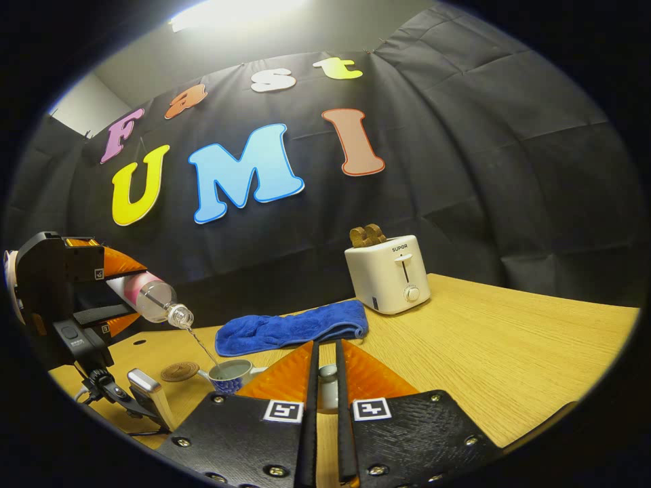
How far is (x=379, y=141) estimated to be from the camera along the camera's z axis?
694 millimetres

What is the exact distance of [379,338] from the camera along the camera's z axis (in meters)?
0.316

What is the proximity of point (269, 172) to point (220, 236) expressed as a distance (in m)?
0.276

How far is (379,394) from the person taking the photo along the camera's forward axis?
72 millimetres

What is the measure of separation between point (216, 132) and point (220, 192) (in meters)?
0.305

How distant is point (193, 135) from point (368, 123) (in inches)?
27.10

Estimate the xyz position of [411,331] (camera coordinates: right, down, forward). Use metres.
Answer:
(0.140, 0.159, 0.306)

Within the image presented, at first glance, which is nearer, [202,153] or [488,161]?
[488,161]

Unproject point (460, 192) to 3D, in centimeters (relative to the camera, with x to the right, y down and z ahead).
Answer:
(41.7, -18.3, 56.5)

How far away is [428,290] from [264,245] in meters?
0.462

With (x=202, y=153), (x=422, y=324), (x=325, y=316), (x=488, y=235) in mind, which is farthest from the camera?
(x=202, y=153)

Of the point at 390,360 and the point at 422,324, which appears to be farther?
the point at 422,324

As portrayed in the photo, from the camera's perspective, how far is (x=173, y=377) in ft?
0.773

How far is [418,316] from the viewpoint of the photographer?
1.159 feet

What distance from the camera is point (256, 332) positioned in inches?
16.60

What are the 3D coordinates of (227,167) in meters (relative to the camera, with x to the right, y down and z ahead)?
(-0.326, -0.291, 0.633)

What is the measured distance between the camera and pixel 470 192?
538mm

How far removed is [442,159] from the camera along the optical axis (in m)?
0.593

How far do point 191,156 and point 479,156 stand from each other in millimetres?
970

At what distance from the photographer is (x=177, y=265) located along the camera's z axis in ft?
1.953

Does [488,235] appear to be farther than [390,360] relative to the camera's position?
Yes

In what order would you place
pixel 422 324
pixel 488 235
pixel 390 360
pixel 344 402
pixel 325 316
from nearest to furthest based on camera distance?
pixel 344 402, pixel 390 360, pixel 422 324, pixel 325 316, pixel 488 235

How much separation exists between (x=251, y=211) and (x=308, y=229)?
7.38 inches
